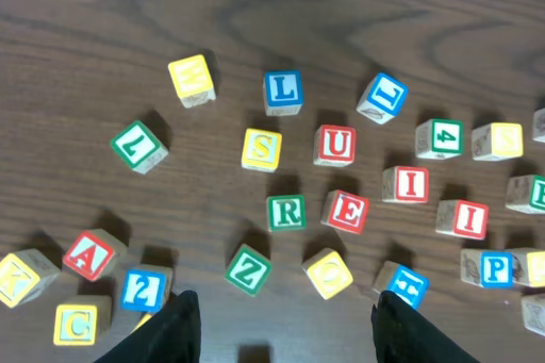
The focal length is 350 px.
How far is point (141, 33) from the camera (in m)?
0.312
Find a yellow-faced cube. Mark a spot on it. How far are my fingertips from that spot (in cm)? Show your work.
Where the fingertips would meet: pixel (281, 311), depth ~ 9.5 cm
Yellow-faced cube: pixel (262, 149), depth ~ 28.6 cm
Ahead = object depth - fingertip depth = 28.6 - 9.5 = 19.1 cm
Right of the fingertips ~ -1.7 cm
Down from the fingertips ~ -6.6 cm
Total distance = sqrt(ahead**2 + right**2 + down**2) = sqrt(19.1**2 + (-1.7)**2 + (-6.6)**2) = 20.3 cm
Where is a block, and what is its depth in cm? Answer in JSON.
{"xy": [25, 273], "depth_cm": 25.9}
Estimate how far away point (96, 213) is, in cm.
29.7
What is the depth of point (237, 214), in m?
0.310
